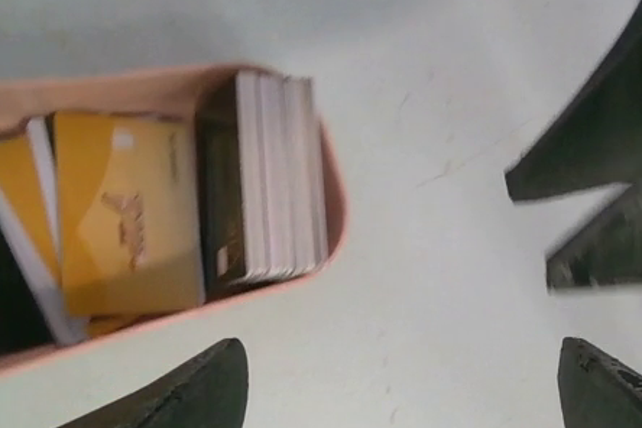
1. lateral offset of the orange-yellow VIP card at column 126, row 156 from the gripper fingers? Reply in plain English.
For the orange-yellow VIP card at column 126, row 156: 120 mm left.
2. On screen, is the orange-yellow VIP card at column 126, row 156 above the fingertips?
Yes.
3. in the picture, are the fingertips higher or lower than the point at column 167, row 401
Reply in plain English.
The fingertips are higher in the picture.
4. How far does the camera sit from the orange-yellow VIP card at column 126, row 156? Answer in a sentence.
The depth is 268 mm.
